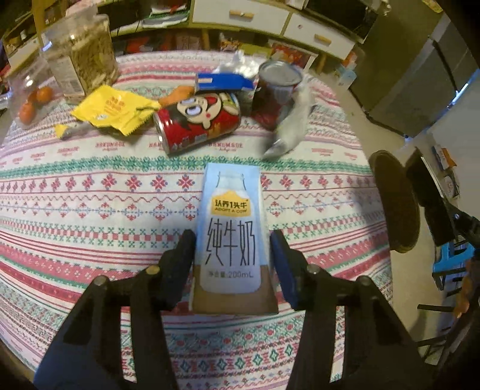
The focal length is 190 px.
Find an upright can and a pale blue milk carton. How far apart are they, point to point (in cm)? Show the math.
Upright can: pixel (277, 87), depth ≈ 16.6 cm
Pale blue milk carton: pixel (232, 227), depth ≈ 10.6 cm
Offset in the image plane ≈ 13.5 cm
Depth offset = 16.6 − 10.6 = 6.0 cm
Distance = √(offset in the image plane² + depth offset²) = √(13.5² + 6.0²) = 14.8 cm
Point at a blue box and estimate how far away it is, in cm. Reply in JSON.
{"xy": [223, 82], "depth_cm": 16.9}
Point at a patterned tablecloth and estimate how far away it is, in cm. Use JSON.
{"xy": [90, 210], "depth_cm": 14.4}
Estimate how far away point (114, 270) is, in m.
0.130
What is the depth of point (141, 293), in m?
0.057
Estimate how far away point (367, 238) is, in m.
0.198
